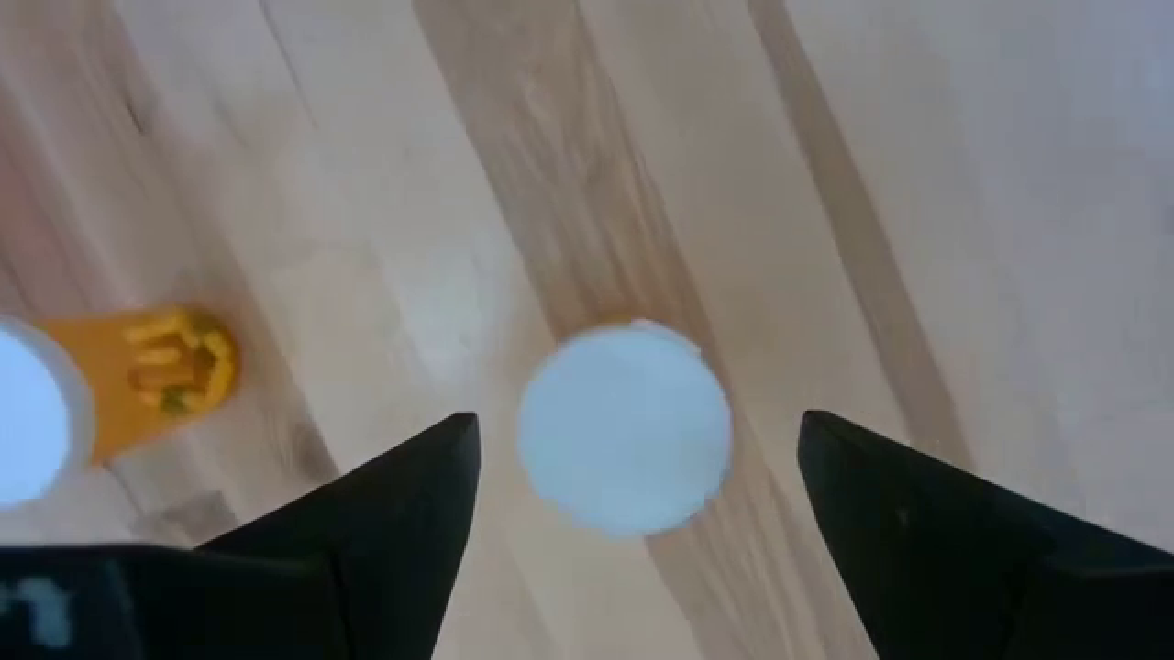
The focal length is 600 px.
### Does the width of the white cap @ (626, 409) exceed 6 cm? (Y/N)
N

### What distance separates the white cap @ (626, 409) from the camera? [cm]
It's 12.2 cm away.

